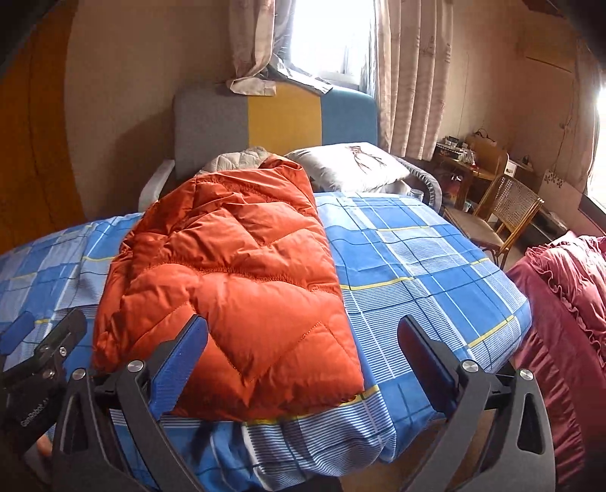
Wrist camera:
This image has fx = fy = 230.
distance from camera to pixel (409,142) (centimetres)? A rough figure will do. 138 cm
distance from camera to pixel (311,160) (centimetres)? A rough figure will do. 87 cm
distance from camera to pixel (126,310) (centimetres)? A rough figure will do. 14 cm
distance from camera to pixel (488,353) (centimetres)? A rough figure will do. 24 cm
